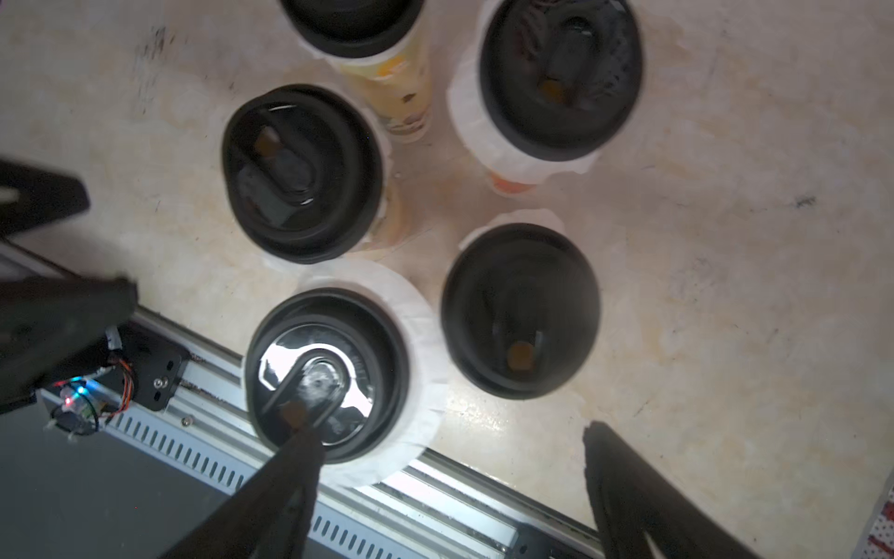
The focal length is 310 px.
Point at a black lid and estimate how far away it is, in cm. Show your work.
Position in the image: (519, 303)
Endpoints: (444, 292), (596, 330)
Size in pixels = √((596 - 444)² + (330 - 292)²) = 157 px
True size ≈ 8.2 cm
Distance from the camera = focal length × true size / size in pixels = 310 × 8.2 / 157 = 16.2 cm
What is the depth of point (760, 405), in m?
0.342
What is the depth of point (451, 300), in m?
0.170
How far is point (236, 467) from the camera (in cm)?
35.6
